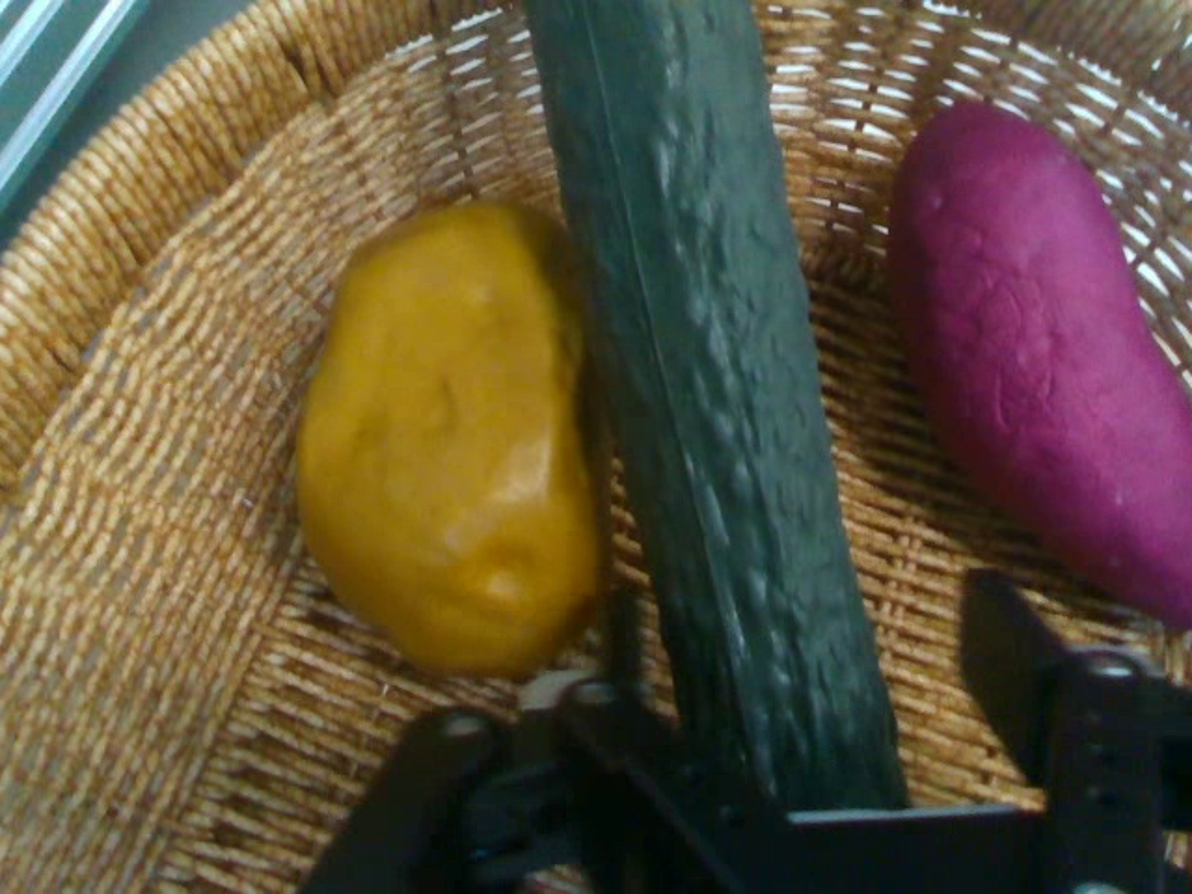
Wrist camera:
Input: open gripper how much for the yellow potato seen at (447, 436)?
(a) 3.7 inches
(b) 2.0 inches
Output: b
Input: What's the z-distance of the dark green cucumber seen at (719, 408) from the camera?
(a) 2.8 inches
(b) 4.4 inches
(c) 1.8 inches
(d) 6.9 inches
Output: d
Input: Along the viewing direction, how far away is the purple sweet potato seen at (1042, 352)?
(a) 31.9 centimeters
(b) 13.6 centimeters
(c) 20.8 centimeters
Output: c
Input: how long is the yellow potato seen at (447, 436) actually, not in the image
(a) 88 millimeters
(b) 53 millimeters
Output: a
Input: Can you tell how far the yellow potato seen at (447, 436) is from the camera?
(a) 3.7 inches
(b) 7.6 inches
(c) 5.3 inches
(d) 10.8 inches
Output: b
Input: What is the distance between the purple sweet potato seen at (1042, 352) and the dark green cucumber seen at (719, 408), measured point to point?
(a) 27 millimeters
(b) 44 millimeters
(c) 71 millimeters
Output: c
